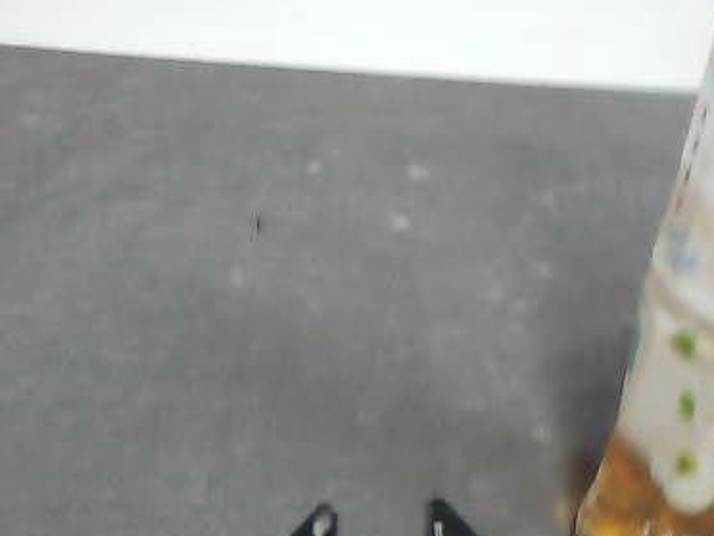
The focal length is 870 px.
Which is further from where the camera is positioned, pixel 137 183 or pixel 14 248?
pixel 137 183

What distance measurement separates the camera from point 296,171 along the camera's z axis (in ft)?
1.73

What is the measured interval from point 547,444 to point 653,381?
10.1 centimetres

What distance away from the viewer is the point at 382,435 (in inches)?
12.62

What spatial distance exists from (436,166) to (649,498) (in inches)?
13.41

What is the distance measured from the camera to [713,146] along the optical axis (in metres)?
0.20

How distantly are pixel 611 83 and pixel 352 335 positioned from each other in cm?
44.5

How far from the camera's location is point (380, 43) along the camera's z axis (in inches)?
27.50

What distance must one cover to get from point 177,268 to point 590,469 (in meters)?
0.21

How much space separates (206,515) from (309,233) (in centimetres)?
20.4

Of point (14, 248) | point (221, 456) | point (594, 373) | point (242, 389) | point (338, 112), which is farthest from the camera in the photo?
point (338, 112)

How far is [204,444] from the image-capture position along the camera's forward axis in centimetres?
30.9

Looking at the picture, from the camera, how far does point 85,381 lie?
0.34 m

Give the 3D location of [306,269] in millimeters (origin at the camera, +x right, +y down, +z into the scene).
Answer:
(-25, 1, 423)

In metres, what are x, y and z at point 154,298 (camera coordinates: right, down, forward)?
(-0.090, 0.014, 0.390)

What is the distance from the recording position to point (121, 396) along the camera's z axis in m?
0.33

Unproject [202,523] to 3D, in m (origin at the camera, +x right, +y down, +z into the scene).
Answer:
(-0.050, 0.082, 0.277)

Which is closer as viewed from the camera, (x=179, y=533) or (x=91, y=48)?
(x=179, y=533)

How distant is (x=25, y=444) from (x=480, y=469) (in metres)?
0.16

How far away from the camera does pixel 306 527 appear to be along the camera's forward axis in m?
0.11

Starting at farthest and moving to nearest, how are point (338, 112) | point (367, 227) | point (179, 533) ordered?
1. point (338, 112)
2. point (367, 227)
3. point (179, 533)

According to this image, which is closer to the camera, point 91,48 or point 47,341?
point 47,341

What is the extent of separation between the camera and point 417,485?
0.981 feet
